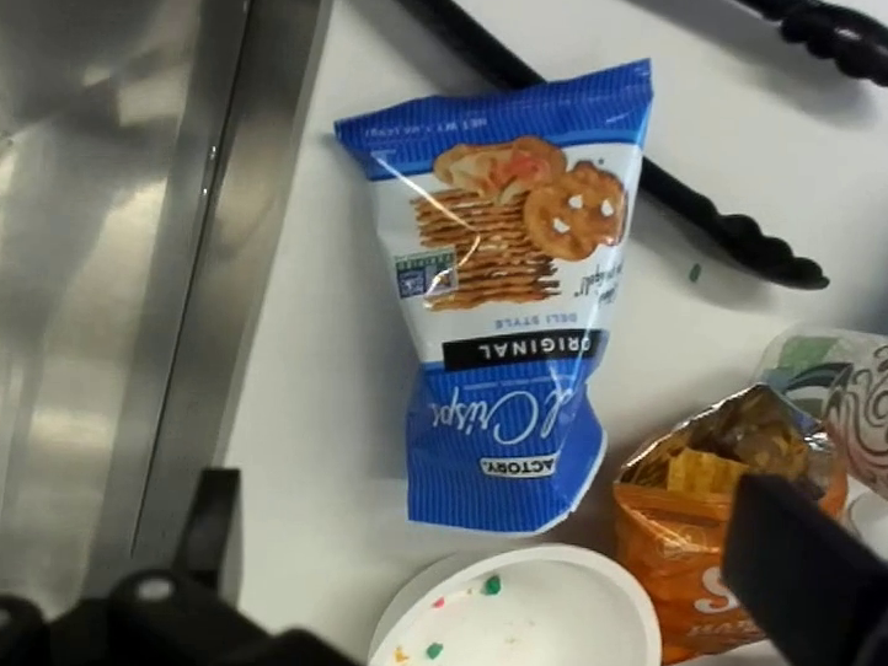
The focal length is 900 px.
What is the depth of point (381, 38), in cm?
35.2
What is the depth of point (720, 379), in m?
0.448
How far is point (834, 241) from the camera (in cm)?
43.9
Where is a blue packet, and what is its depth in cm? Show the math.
Location: (499, 171)
Edge pixels: (492, 95), (565, 515)
Apparent size = √((565 - 492)² + (515 - 95)²) = 426 px
Physical size ≈ 16.2 cm
Depth = focal length × physical size / apparent size = 900 × 16.2 / 426 = 34.2 cm
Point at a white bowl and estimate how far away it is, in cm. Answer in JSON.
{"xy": [549, 640], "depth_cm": 46.6}
